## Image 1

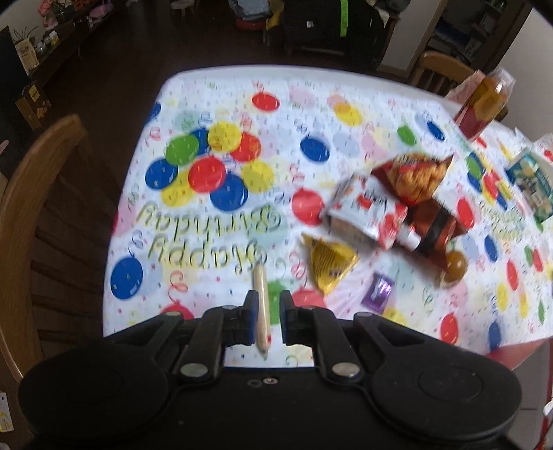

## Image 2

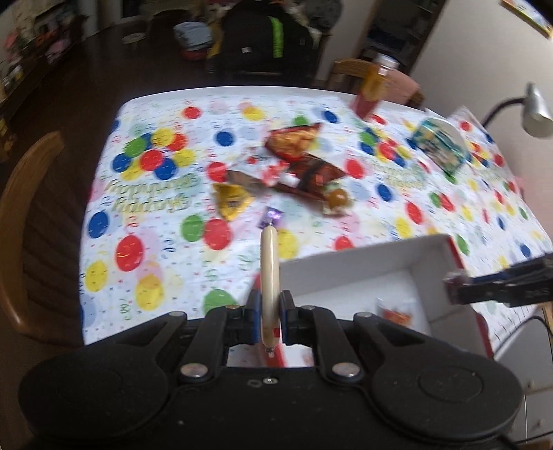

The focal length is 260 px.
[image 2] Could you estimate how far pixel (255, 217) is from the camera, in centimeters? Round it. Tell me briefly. 37 centimetres from the camera.
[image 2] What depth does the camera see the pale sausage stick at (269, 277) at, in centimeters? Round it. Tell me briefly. Looks like 16 centimetres.
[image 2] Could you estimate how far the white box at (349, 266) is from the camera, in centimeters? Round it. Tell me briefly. 29 centimetres from the camera.
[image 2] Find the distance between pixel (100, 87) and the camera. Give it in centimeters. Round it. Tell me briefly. Approximately 160 centimetres.
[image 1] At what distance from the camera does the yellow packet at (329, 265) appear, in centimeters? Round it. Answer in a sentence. The camera is 23 centimetres from the yellow packet at (329, 265).
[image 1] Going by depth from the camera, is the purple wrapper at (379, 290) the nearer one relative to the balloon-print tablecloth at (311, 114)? yes
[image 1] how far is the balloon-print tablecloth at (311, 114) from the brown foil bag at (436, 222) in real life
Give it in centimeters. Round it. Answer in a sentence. It's about 23 centimetres.
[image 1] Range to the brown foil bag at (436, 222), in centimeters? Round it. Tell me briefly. 25 centimetres, roughly.
